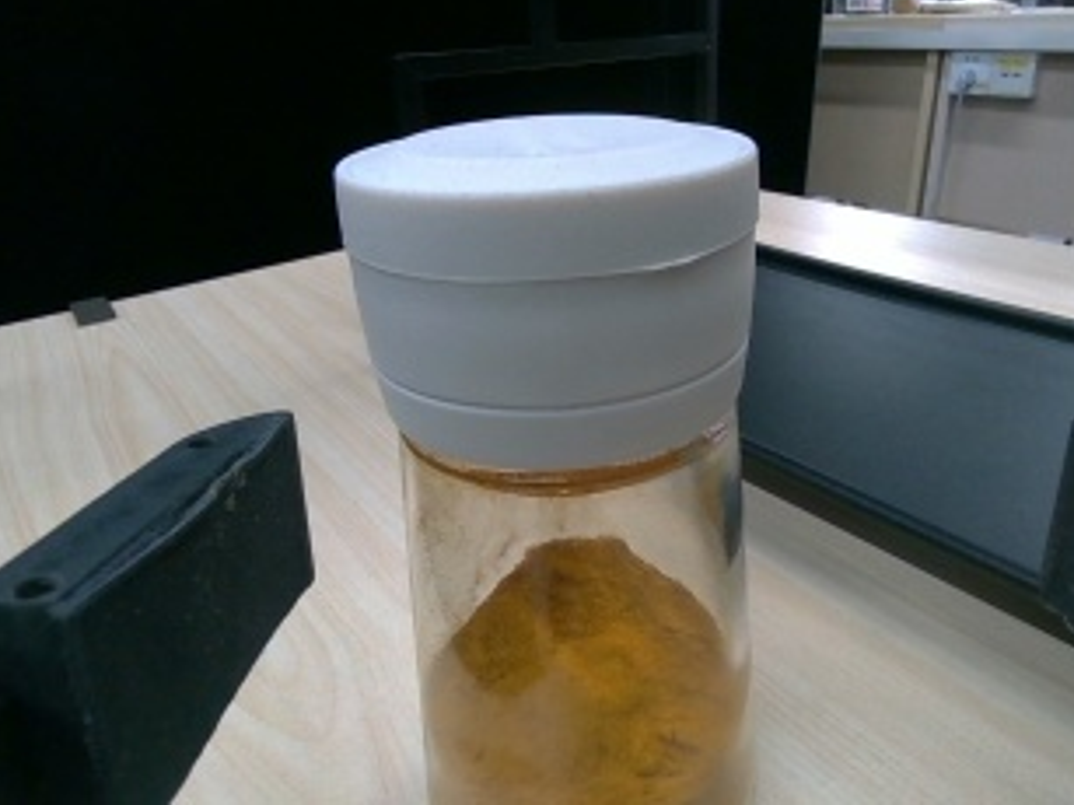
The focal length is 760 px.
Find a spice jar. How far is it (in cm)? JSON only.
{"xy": [554, 232], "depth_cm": 8.5}
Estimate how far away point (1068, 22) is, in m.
1.310
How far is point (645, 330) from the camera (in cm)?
9.2
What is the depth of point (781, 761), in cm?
16.2
